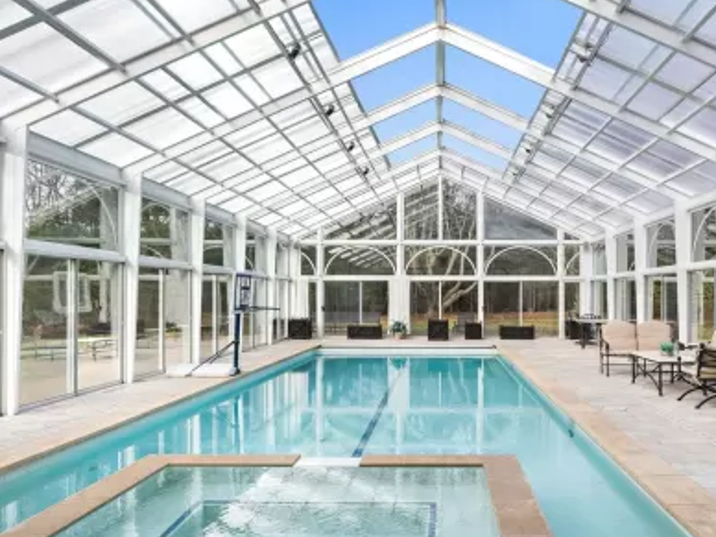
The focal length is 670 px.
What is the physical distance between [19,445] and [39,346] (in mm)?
2606

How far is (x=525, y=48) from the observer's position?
10.2 meters

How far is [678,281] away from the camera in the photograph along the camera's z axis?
503 inches

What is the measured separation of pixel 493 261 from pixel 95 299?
521 inches

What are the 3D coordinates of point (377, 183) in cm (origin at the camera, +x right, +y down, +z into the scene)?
(62, -235, 1901)

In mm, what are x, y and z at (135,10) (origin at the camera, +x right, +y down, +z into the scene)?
(-2088, -2469, 6909)

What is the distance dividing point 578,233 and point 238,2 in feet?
47.8

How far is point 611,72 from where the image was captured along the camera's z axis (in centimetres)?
920

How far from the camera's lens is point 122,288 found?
34.0 feet

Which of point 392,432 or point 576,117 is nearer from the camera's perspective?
point 392,432

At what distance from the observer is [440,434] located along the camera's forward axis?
7.07 metres

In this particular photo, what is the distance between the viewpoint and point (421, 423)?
7.78 m

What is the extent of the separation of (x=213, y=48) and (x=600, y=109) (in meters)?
5.79

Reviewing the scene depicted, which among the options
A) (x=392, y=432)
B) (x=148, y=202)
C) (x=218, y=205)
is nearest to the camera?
(x=392, y=432)

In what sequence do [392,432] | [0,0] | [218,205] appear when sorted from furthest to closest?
[218,205] → [392,432] → [0,0]

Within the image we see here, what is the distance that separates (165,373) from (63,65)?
5.89m

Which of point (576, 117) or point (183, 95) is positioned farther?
point (576, 117)

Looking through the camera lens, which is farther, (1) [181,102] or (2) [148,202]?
(2) [148,202]

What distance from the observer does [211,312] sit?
558 inches

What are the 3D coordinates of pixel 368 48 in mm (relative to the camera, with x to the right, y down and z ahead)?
(210, -3399, 10680)

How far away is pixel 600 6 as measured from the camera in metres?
7.61

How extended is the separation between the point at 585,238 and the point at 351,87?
10.5m

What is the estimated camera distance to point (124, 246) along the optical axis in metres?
10.3
